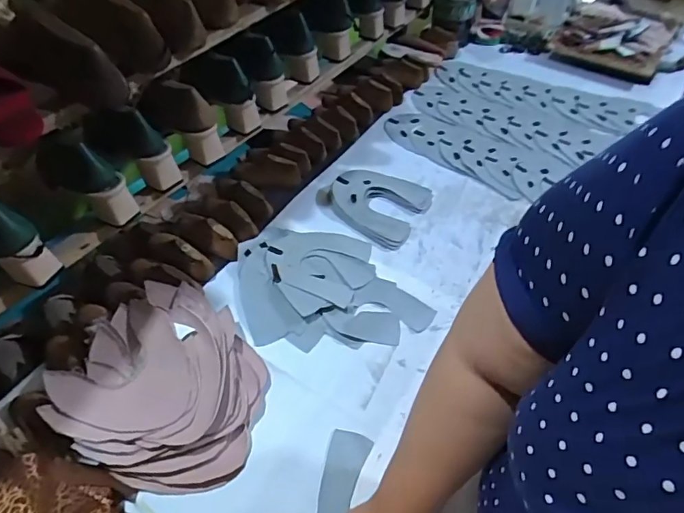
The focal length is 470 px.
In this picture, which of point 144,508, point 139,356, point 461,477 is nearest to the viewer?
point 461,477

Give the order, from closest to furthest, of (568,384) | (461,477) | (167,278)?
(568,384) → (461,477) → (167,278)

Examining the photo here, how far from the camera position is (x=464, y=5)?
3.923 feet

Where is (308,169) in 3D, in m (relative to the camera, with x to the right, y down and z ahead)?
(-0.065, -0.171, 0.934)

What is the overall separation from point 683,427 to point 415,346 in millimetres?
499

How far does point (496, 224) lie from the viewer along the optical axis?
874 millimetres

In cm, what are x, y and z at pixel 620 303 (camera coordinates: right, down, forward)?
(15.1, 2.6, 25.0)

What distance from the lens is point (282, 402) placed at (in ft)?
2.16

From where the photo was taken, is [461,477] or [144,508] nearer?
[461,477]

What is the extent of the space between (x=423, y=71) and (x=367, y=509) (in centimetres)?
99.6

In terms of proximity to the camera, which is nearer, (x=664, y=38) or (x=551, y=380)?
(x=551, y=380)

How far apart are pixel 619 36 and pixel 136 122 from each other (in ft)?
3.80

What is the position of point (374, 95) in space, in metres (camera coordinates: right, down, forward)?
(0.075, -0.374, 1.097)

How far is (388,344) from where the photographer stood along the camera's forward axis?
27.86 inches

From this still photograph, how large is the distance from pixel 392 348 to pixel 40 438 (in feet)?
1.53

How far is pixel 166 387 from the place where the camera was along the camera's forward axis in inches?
24.09

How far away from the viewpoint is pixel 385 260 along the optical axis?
812mm

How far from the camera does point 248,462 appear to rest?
23.92 inches

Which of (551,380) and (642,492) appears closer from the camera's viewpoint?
(642,492)

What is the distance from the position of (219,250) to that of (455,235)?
1.363 feet

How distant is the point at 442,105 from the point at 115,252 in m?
0.80

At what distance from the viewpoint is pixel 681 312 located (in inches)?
8.41

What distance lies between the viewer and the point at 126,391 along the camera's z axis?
2.015 feet
